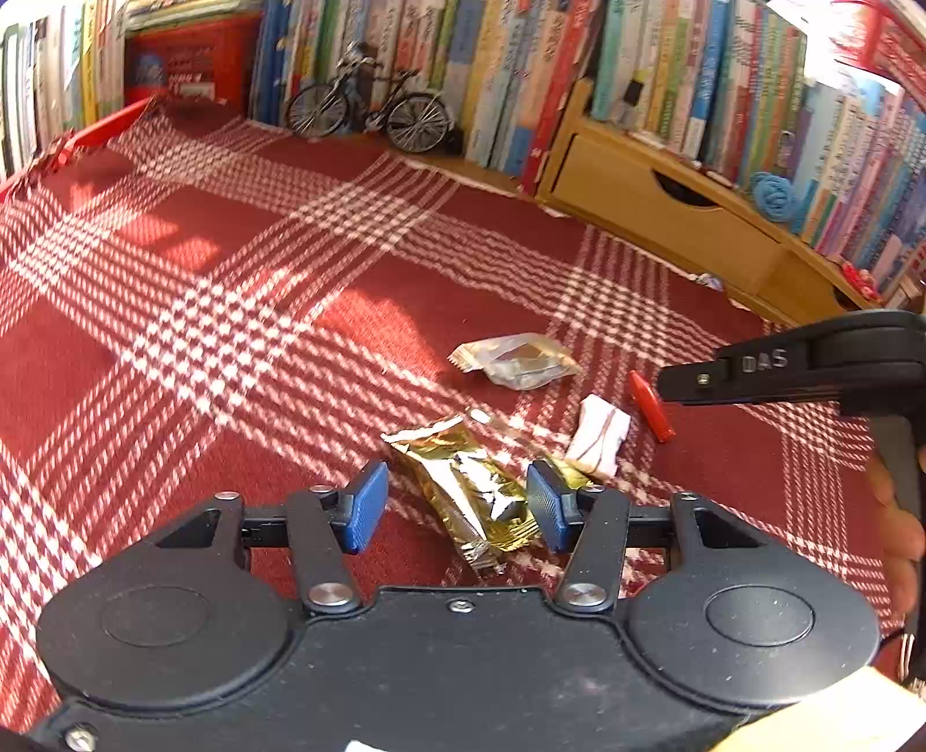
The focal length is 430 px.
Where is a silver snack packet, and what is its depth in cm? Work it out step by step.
Location: (514, 361)
Edge pixels: (464, 372), (570, 353)
Size in the image = √((570 - 464)² + (372 - 353)²) = 108 px
Real size ≈ 5.9 cm
Distance = focal length × real size / size in the image = 430 × 5.9 / 108 = 23.5 cm
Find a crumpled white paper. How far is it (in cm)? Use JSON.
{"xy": [599, 436], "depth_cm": 20.5}
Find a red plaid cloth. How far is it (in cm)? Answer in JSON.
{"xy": [231, 323], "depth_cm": 21.8}
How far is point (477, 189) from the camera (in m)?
0.376
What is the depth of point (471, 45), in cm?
35.5
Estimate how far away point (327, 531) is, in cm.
7.9
